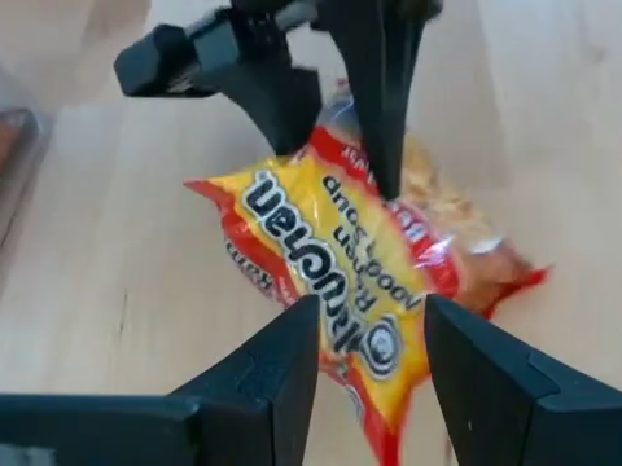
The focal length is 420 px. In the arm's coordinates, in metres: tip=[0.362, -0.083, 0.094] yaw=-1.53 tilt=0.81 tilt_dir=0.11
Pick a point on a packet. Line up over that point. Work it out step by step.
Packet: pixel (337, 245)
Spot straight below the gripper: (370, 333)
Offset right in the picture: about -0.010 m
Offset up in the picture: about 0.030 m
Picture right, in the arm's axes = (cos(yaw), sin(yaw)) = (cos(-1.53), sin(-1.53)) = (0.041, -0.999)
Picture up, in the arm's axes = (-sin(yaw), cos(yaw)) = (0.999, 0.041)
Move = offset right * picture right + offset up * picture up = -0.010 * (0.041, -0.999) + 0.030 * (0.999, 0.041) = (0.030, 0.011) m
New position = tip + move = (0.362, -0.083) + (0.030, 0.011) = (0.392, -0.072) m
Distance to move = sqrt(0.030^2 + 0.011^2) = 0.032 m
Already lined up (within 0.02 m)? 0.032 >= 0.02, so no
